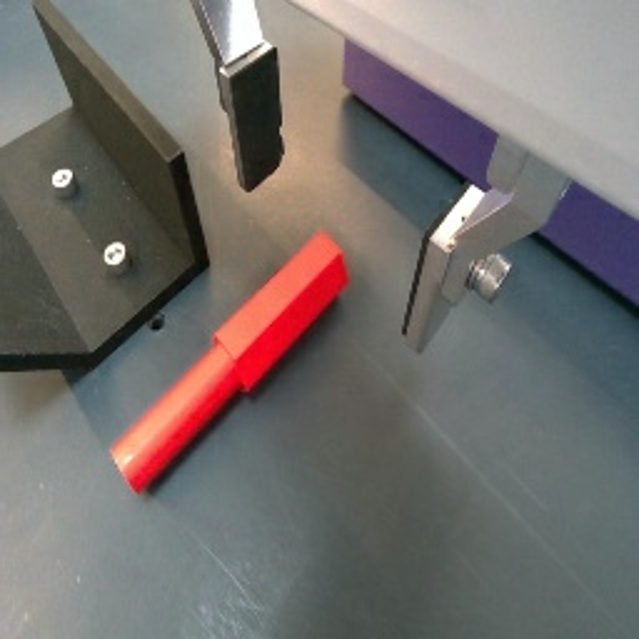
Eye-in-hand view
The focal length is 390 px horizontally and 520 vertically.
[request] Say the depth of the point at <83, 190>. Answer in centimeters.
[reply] I'd say 18.9 centimeters.
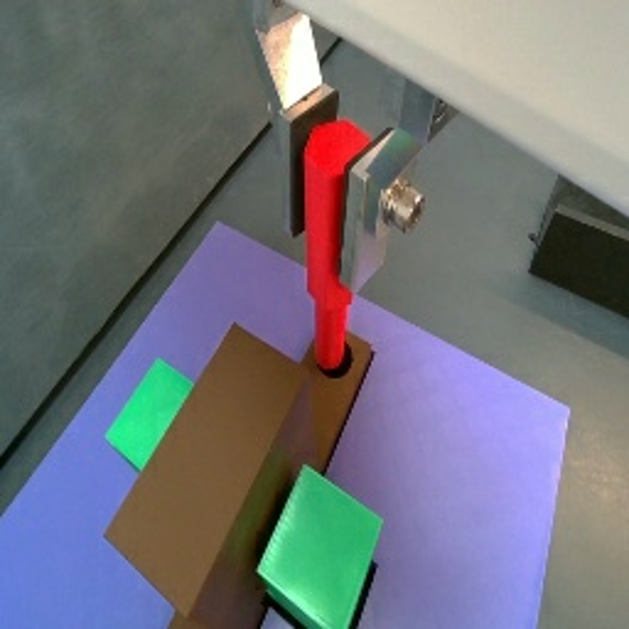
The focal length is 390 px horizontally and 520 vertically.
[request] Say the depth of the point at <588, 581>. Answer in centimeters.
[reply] I'd say 20.5 centimeters.
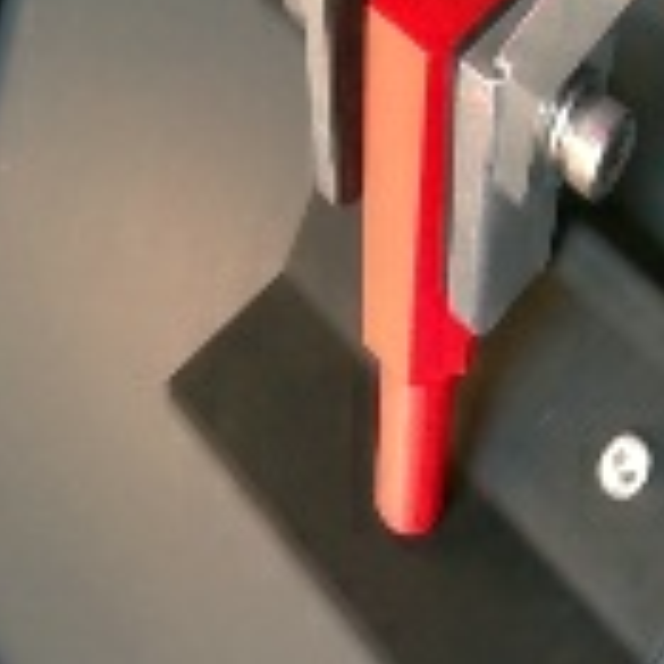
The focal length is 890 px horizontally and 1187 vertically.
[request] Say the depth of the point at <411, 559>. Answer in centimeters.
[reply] I'd say 19.8 centimeters.
